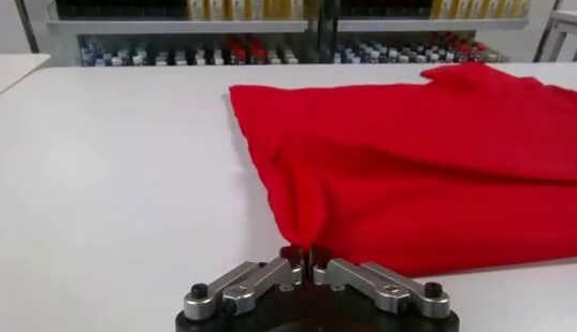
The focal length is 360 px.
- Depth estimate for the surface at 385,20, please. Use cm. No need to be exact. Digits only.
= 136
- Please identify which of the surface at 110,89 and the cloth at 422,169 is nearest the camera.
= cloth at 422,169
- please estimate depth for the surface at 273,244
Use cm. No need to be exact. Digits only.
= 25
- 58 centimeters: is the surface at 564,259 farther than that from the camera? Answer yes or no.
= No
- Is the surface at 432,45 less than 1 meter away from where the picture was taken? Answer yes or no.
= No
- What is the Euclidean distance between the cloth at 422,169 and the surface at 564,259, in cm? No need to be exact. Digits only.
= 12
